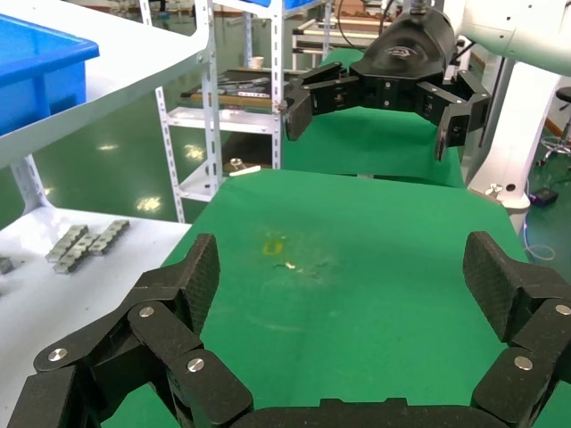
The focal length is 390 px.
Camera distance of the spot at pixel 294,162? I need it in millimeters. I'd say 1447 mm.
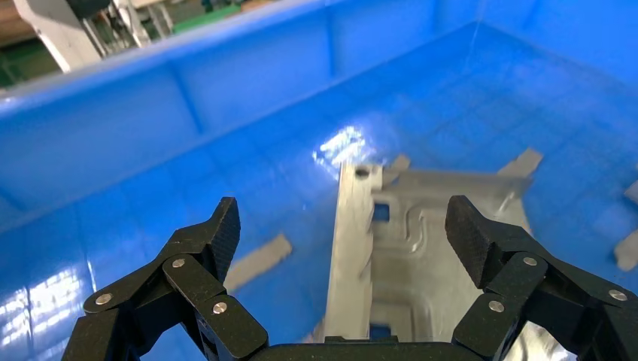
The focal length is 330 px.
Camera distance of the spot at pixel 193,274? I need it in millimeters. I'd say 102 mm.
